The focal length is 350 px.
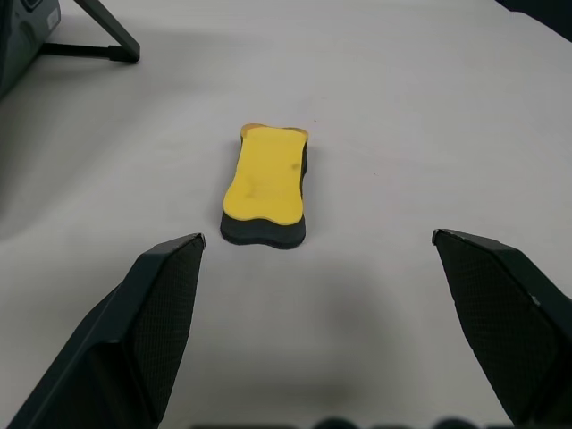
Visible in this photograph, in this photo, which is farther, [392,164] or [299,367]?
[392,164]

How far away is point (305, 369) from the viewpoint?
4.82 inches

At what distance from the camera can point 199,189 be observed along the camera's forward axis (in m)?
0.18

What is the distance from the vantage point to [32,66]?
24.3cm

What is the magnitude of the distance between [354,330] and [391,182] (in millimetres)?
94

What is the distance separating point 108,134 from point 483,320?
203 millimetres

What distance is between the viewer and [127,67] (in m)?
0.25

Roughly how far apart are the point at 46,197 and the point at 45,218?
0.55 inches

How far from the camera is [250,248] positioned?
0.16 metres

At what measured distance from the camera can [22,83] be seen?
0.747 ft

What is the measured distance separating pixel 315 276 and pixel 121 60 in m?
0.21

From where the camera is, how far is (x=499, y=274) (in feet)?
0.24

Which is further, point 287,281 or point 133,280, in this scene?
point 287,281

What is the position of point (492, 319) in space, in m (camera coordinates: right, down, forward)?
(0.046, 0.023, 0.077)

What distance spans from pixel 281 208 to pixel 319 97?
0.403 ft

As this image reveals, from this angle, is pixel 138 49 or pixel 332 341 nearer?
pixel 332 341

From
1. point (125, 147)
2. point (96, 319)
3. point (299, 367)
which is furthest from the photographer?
point (125, 147)

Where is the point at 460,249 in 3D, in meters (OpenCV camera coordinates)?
(0.045, 0.009, 0.088)

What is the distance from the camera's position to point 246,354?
0.12 meters

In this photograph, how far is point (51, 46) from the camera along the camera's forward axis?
0.25 meters

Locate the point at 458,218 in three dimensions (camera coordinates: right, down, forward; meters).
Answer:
(0.090, 0.002, 0.180)

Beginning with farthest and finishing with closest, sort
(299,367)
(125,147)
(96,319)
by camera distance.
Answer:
(125,147)
(299,367)
(96,319)
